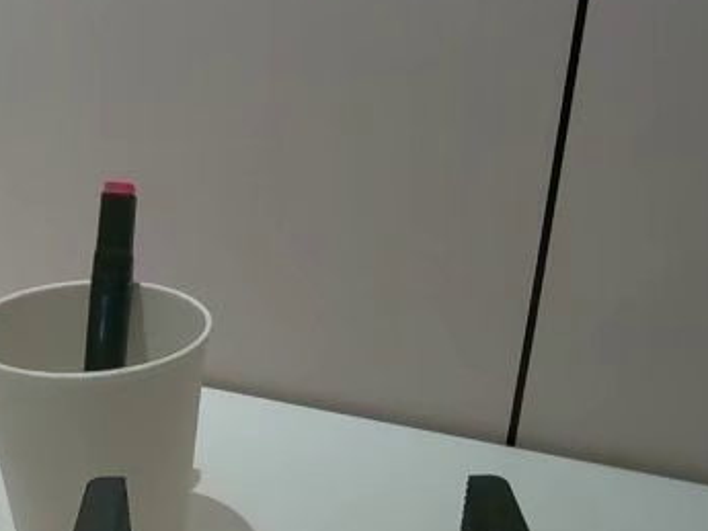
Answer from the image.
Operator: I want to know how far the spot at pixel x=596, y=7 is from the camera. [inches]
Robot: 14.7 inches
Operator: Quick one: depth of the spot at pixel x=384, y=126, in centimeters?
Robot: 41.0 centimeters
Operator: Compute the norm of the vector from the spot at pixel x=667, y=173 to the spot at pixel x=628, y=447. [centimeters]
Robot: 14.3 centimeters
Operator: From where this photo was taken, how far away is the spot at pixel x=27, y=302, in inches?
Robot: 11.8 inches
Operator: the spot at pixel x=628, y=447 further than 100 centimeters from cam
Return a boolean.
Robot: false
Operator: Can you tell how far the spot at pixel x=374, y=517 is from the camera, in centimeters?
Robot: 36.7 centimeters
